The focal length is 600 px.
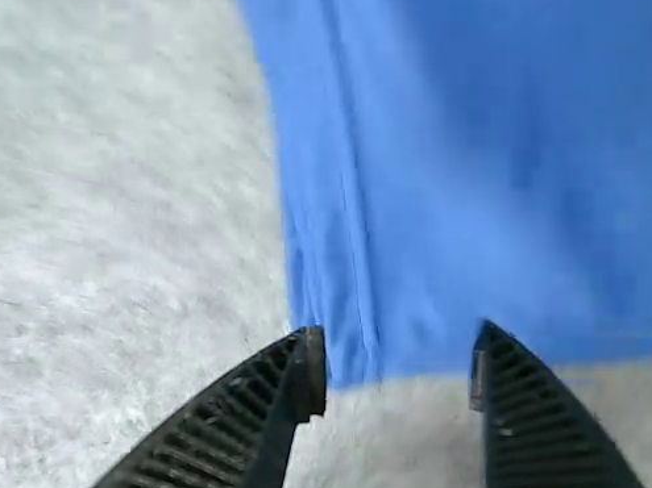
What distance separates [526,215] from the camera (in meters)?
0.187

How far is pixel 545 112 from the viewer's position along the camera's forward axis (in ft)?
0.583

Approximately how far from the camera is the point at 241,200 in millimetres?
190

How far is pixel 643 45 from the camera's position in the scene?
0.561 ft

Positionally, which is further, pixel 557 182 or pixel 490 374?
pixel 557 182

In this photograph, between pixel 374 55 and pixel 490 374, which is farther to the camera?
pixel 374 55

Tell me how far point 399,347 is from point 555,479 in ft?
0.394

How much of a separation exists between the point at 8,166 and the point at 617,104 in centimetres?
18.6

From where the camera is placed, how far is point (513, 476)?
8.3 centimetres

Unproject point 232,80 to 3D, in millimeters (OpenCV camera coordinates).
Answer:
(-28, -48, 179)

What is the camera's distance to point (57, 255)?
0.650 ft

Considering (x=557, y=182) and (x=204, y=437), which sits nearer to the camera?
(x=204, y=437)

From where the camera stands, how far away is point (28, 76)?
18.1 cm

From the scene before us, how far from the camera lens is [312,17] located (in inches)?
6.77

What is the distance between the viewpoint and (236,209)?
0.191 meters

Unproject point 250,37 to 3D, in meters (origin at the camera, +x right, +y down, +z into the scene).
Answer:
(-0.022, -0.060, 0.174)

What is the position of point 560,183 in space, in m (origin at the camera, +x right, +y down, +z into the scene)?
(0.073, -0.019, 0.184)

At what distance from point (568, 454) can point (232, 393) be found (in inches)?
2.19

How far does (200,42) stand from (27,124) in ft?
0.194

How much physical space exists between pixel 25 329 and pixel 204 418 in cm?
13.3

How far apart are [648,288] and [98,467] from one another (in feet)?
0.662
